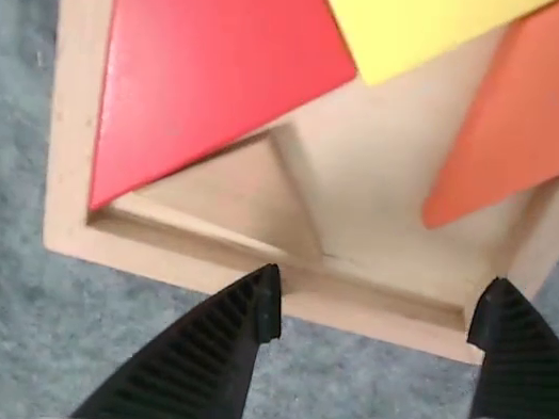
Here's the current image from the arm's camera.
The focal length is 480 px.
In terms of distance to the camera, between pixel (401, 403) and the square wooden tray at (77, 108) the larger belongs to pixel (401, 403).
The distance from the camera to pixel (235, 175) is 12 centimetres.
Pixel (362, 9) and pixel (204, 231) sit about 7 centimetres from each other.
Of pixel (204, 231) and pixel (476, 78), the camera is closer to pixel (476, 78).
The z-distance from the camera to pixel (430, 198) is 12 centimetres.
